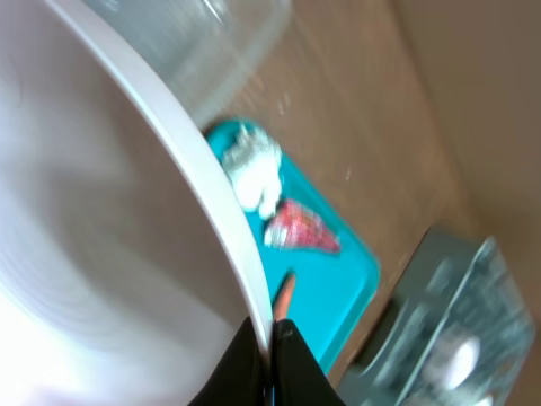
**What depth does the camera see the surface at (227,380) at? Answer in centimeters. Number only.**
6.2

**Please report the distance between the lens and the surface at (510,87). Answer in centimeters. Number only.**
52.9

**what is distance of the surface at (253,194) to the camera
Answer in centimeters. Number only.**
42.0

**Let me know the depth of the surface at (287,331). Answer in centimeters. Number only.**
8.2

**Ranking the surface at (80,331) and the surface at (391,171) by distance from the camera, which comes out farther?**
surface at (391,171)

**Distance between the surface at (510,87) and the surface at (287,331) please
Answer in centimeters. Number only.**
59.7

